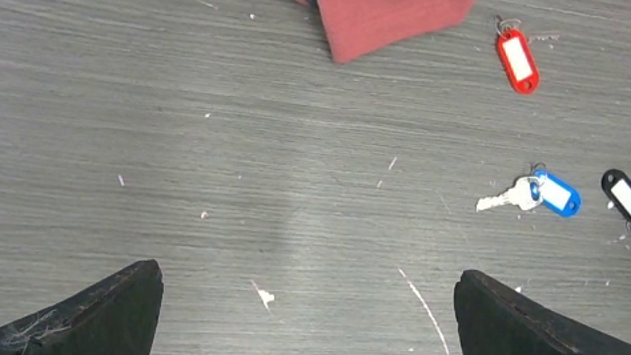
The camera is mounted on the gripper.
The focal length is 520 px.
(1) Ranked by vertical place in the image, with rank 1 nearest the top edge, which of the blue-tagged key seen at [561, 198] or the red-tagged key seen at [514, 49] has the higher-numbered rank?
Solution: The blue-tagged key
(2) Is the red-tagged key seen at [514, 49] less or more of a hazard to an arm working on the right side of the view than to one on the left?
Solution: More
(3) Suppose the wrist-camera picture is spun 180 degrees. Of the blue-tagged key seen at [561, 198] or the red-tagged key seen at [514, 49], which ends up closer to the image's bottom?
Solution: The red-tagged key
